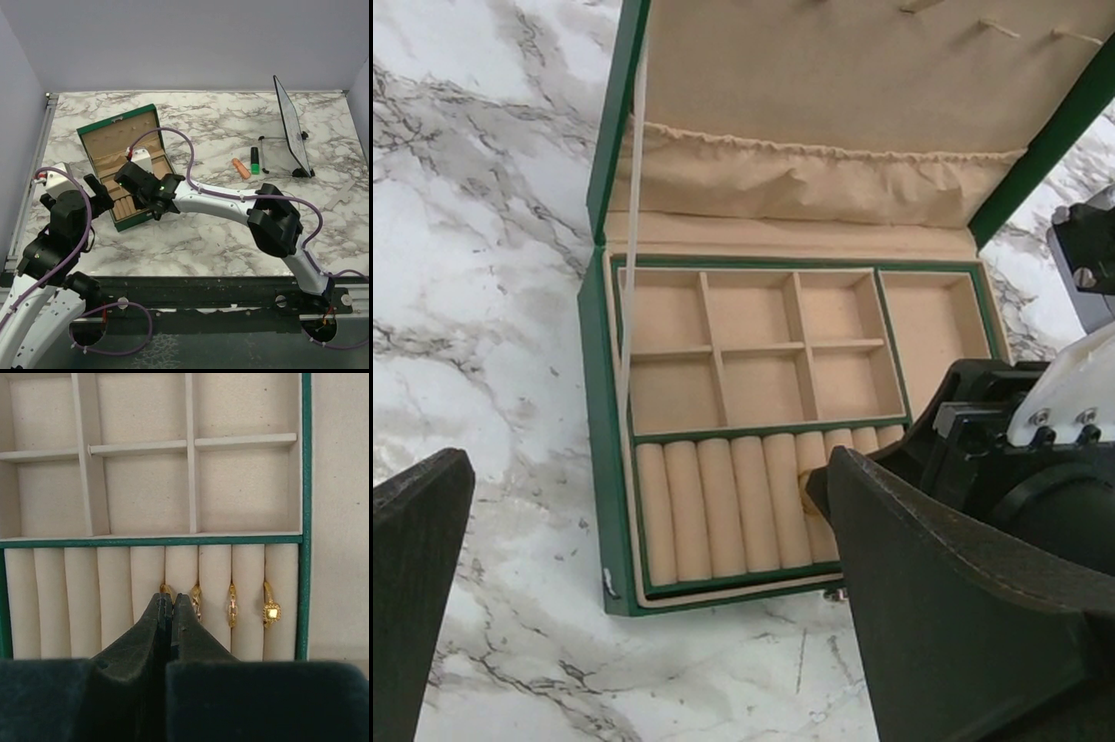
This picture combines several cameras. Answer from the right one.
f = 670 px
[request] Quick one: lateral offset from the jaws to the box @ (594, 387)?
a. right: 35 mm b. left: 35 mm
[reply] b
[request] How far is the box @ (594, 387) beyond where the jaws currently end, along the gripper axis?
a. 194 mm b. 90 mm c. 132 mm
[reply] c
